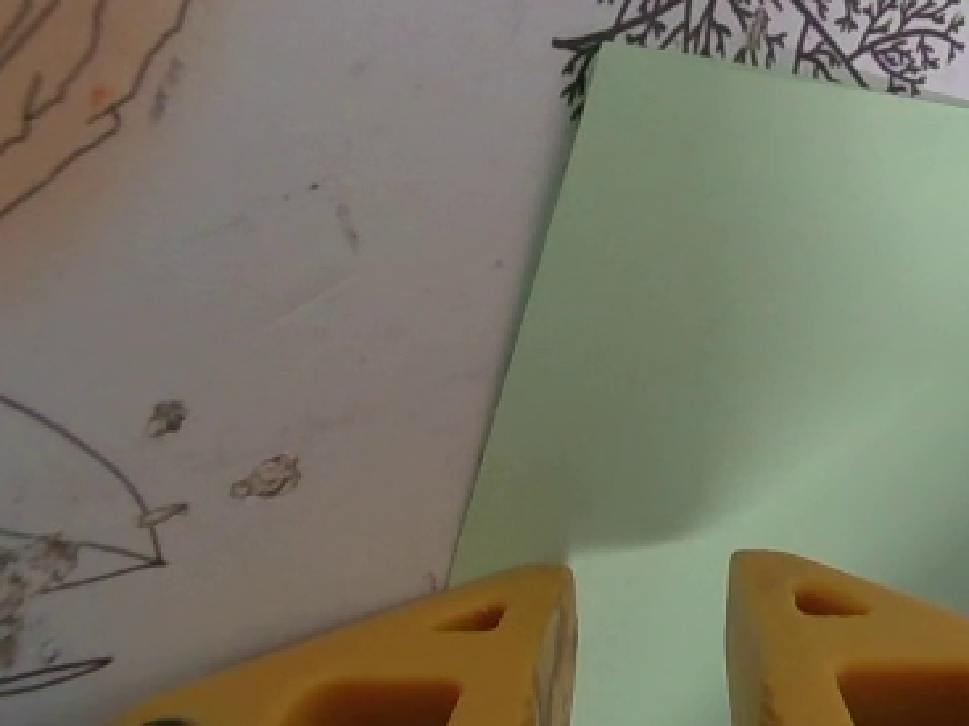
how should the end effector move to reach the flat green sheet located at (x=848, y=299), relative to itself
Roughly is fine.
2 centimeters to the right, 2 centimeters up and 2 centimeters forward to reach the flat green sheet located at (x=848, y=299).
